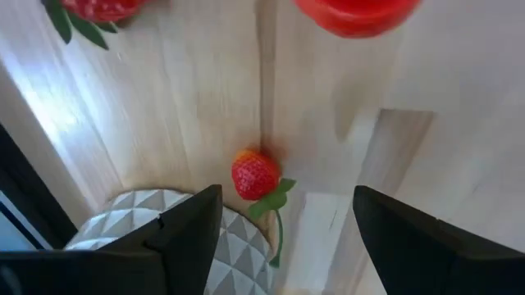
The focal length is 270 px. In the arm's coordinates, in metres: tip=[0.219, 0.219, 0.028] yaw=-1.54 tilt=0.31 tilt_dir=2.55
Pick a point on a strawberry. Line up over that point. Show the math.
Strawberry: at (255, 174)
Where the gripper would land: (294, 160)
Gap right in the picture ≈ -0.016 m
Gap up in the picture ≈ 0.002 m
Picture right, in the arm's axes = (cos(yaw), sin(yaw)) = (cos(-1.54), sin(-1.54)) = (0.031, -1.000)
Picture up, in the arm's axes = (-sin(yaw), cos(yaw)) = (1.000, 0.031)
Move = gap right · picture right + gap up · picture up = -0.016 · (0.031, -1.000) + 0.002 · (1.000, 0.031) = (0.002, 0.016) m
New position = tip + move = (0.219, 0.219) + (0.002, 0.016) = (0.221, 0.235) m
Distance to move = √(0.002² + 0.016²) = 0.016 m
Lined up already (within 0.02 m)? 0.016 < 0.02, so yes
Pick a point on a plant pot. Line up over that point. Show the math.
Plant pot: at (236, 254)
Where the gripper would land: (294, 160)
Gap right in the picture ≈ -0.025 m
Gap up in the picture ≈ -0.044 m
Picture right, in the arm's axes = (cos(yaw), sin(yaw)) = (cos(-1.54), sin(-1.54)) = (0.031, -1.000)
Picture up, in the arm's axes = (-sin(yaw), cos(yaw)) = (1.000, 0.031)
Move = gap right · picture right + gap up · picture up = -0.025 · (0.031, -1.000) + (-0.044) · (1.000, 0.031) = (-0.045, 0.024) m
New position = tip + move = (0.219, 0.219) + (-0.045, 0.024) = (0.174, 0.243) m
Distance to move = √((-0.045)² + 0.024²) = 0.051 m
Lined up already (within 0.02 m)? 0.051 ≥ 0.02, so no
